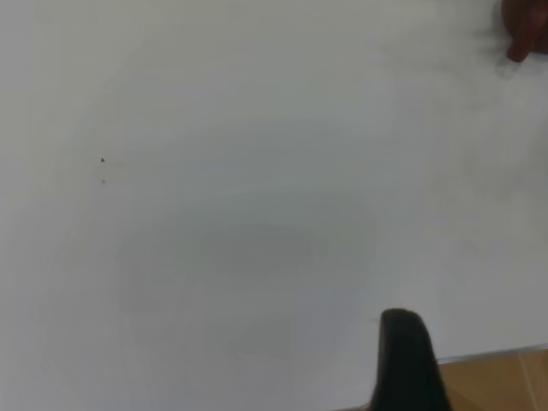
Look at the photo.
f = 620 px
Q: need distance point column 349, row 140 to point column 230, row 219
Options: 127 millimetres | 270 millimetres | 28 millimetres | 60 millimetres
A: 127 millimetres
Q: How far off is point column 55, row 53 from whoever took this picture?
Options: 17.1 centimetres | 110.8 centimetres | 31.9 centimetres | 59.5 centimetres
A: 59.5 centimetres
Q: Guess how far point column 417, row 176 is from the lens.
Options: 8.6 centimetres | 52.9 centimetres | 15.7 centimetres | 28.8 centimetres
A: 52.9 centimetres
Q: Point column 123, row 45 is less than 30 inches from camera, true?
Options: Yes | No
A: Yes
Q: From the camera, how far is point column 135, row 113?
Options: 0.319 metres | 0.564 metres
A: 0.564 metres
